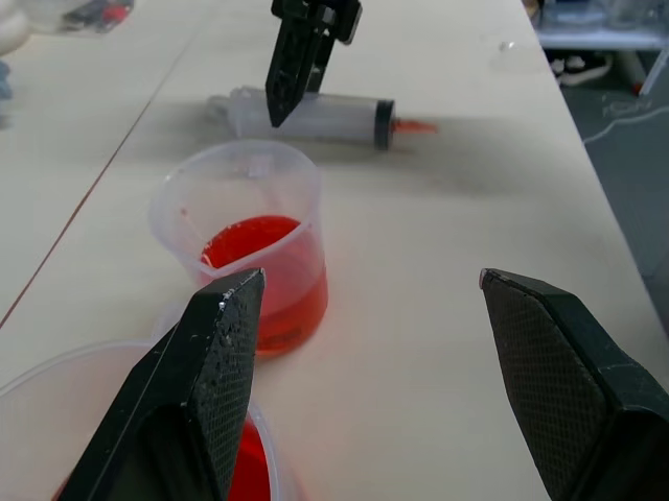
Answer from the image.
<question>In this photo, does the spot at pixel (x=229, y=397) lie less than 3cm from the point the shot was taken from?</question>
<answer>no</answer>
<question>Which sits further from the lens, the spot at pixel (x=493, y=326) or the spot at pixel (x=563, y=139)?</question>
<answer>spot at pixel (x=563, y=139)</answer>
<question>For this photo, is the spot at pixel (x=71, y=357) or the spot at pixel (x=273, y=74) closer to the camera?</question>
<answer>spot at pixel (x=71, y=357)</answer>
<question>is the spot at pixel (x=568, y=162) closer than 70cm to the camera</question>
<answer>yes</answer>
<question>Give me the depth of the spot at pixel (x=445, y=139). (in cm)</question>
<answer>33.7</answer>
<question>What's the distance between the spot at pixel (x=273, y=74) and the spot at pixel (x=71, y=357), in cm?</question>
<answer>23.5</answer>
